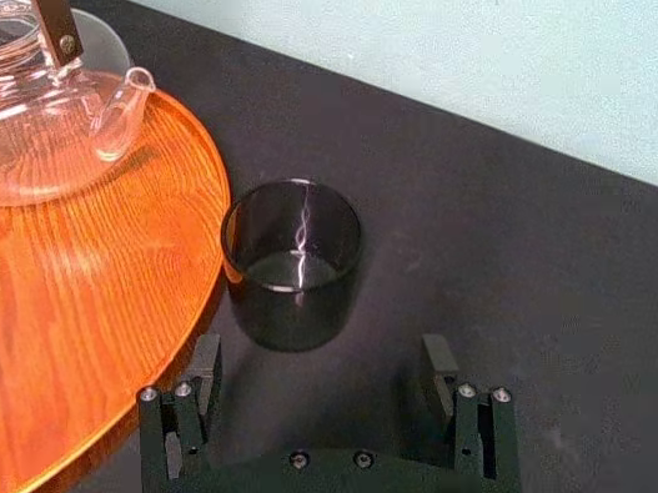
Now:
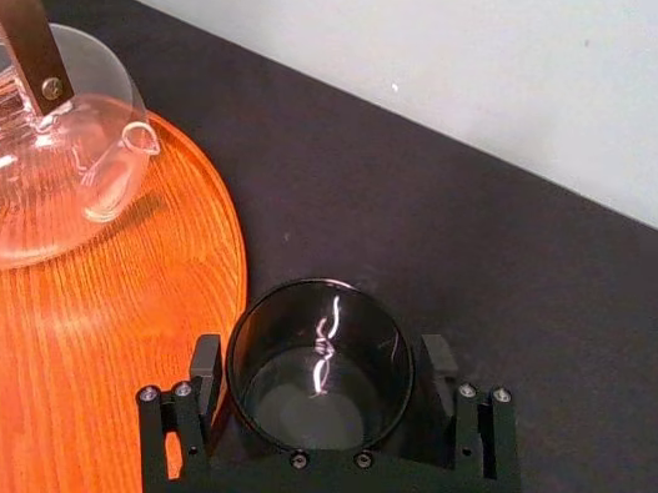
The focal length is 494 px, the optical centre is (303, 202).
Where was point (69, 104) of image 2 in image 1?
[79, 60]
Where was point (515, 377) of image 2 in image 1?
[450, 263]
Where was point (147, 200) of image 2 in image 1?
[143, 151]
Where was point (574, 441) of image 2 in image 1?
[496, 303]
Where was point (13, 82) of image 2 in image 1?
[34, 43]
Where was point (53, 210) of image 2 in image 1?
[66, 152]
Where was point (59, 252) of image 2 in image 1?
[71, 191]
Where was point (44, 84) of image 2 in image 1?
[61, 40]
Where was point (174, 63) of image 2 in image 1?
[158, 46]
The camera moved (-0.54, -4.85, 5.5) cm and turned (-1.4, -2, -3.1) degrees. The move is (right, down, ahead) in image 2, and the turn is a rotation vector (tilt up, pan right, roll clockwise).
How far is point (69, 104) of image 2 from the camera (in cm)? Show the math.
In image 1: (79, 60)
Lens distortion: small
With the camera's turn undone = (79, 60) rotated by (1.4, 2, 3.1) degrees = (106, 38)
Disparity in y = 38 - 104 = -66 px
Pixels from centre = 38 - 202 = -164 px
Depth = (focal length · move down - pixels from centre · move ahead) / disparity = (494 · (-4.85) - (-164) · 5.5) / (-66) = (-2395.9 - (-902)) / (-66) = -1493.9 / (-66) = 22.6 cm
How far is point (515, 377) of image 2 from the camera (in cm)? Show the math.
In image 1: (450, 263)
Lens distortion: small
With the camera's turn undone = (450, 263) rotated by (1.4, 2, 3.1) degrees = (465, 260)
Disparity in y = 260 - 377 = -117 px
Pixels from centre = 260 - 202 = 58 px
Depth = (focal length · move down - pixels from centre · move ahead) / disparity = (494 · (-4.85) - 58 · 5.5) / (-117) = (-2395.9 - 319) / (-117) = -2714.9 / (-117) = 23.2 cm
